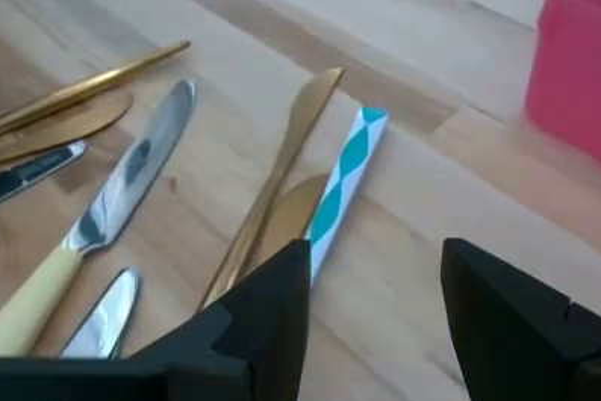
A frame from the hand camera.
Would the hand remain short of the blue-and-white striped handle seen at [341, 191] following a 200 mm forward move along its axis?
Nope
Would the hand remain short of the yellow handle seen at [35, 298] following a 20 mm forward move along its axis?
Yep
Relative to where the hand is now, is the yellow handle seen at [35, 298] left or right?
left
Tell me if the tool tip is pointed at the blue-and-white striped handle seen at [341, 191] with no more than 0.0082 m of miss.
Nope
